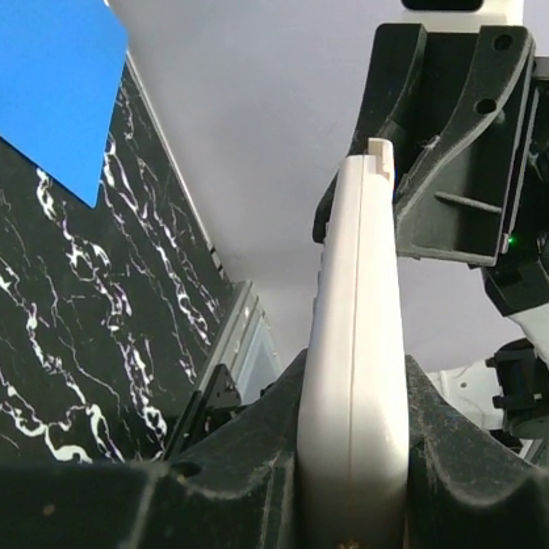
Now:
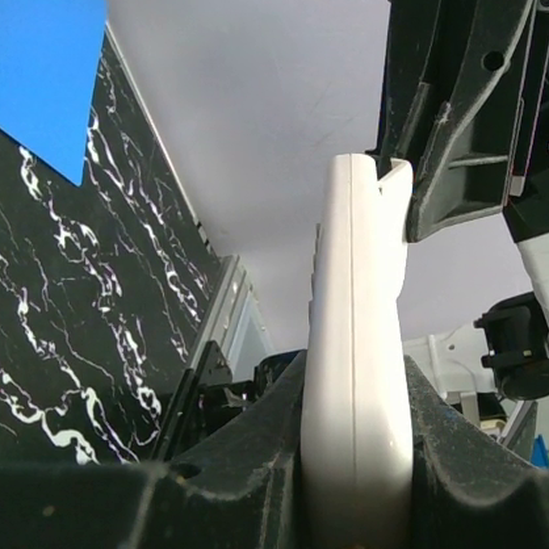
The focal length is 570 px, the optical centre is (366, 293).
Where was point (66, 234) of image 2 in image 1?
[78, 253]
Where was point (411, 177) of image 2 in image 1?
[394, 189]
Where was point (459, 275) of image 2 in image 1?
[470, 303]
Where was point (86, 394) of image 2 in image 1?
[90, 411]
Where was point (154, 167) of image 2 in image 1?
[169, 192]
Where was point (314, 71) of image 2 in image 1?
[327, 101]
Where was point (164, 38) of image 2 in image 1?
[183, 70]
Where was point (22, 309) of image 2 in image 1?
[31, 324]
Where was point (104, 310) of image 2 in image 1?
[113, 329]
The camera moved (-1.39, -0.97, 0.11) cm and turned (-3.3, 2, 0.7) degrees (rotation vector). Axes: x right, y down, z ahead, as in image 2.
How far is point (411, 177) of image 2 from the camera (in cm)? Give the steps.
In image 1: (394, 189)
Lens distortion: small
With the camera's turn undone = (394, 189) rotated by (3.3, -2, -0.7) degrees = (373, 155)
Parallax in x = 373 − 411 = -38 px
Pixels from centre = 373 − 366 = 7 px
Depth = (focal length × move right − pixels from centre × move ahead) / parallax = (570 × (-1.39) − 7 × 0.11) / (-38) = (-792.3 − 0.77) / (-38) = -793.07 / (-38) = 20.9 cm
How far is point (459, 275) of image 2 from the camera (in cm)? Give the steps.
In image 1: (470, 303)
Lens distortion: small
With the camera's turn undone = (470, 303) rotated by (3.3, -2, -0.7) degrees = (450, 269)
Parallax in x = 450 − 459 = -9 px, too small to triangulate
Depth ≈ 89.8 cm
